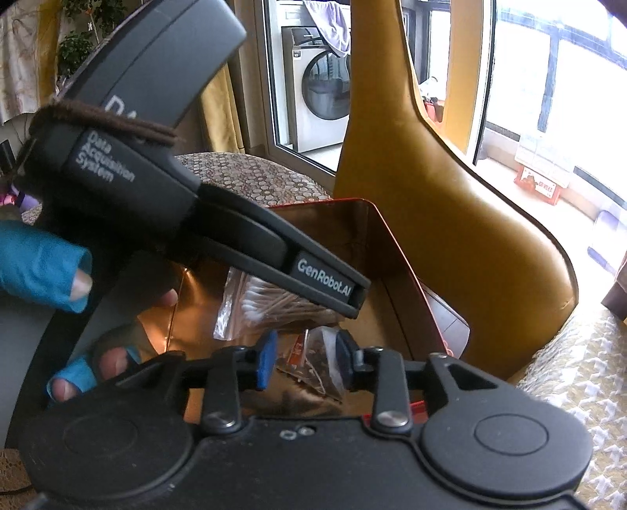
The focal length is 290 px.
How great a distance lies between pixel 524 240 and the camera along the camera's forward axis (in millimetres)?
393

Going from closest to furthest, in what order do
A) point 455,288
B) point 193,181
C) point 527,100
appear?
point 193,181, point 455,288, point 527,100

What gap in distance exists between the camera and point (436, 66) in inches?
72.91

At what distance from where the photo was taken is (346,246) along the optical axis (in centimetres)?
27.7

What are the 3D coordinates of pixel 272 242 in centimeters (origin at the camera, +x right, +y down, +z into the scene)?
(-1.3, -0.9, 10.2)

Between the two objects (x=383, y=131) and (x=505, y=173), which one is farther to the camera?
(x=505, y=173)

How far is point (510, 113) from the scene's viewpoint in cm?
152.6

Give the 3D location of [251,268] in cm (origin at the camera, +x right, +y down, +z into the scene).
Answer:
(-2.0, 0.0, 10.0)

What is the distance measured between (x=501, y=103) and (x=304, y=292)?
7.729 ft

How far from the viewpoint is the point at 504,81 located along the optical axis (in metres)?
1.423

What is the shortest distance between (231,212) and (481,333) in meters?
0.534

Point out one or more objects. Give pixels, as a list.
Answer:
- small clear packet (318, 353)

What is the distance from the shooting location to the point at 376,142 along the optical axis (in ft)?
1.930

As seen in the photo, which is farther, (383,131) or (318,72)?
(318,72)

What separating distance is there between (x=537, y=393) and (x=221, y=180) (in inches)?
21.72

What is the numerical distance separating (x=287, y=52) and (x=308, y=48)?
0.139 meters

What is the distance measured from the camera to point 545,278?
1.201 ft

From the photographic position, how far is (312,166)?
128.9cm
